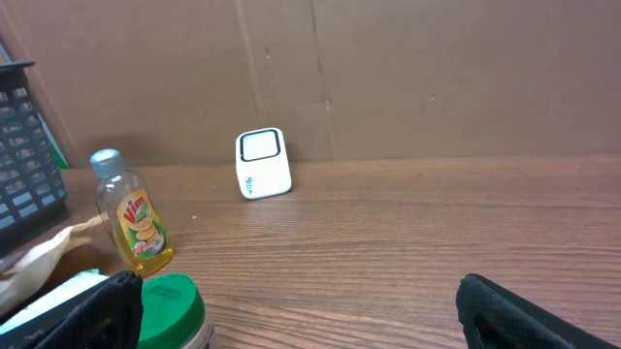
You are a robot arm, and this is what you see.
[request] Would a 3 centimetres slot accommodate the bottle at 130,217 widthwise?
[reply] no
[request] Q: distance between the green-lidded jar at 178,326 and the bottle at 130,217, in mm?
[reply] 202 millimetres
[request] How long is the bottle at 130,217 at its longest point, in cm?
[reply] 16.6 centimetres
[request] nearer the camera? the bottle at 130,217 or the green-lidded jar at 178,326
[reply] the green-lidded jar
